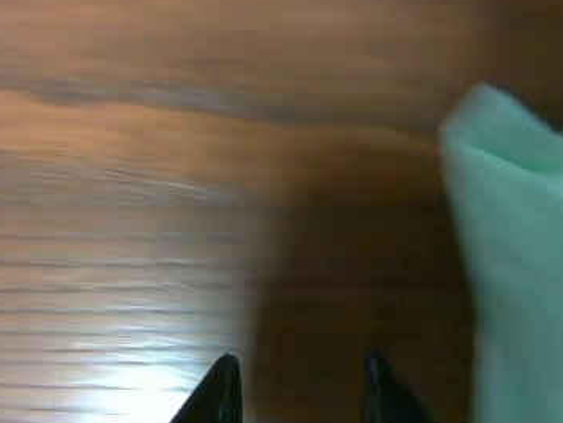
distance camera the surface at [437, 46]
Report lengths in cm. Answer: 10.3
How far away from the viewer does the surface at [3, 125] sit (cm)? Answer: 11.2
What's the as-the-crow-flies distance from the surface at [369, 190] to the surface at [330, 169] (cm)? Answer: 0.9
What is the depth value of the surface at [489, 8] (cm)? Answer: 10.3
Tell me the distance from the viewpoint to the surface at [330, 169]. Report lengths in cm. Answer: 10.6
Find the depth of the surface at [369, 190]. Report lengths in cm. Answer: 10.5
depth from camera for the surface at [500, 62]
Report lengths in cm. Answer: 10.2
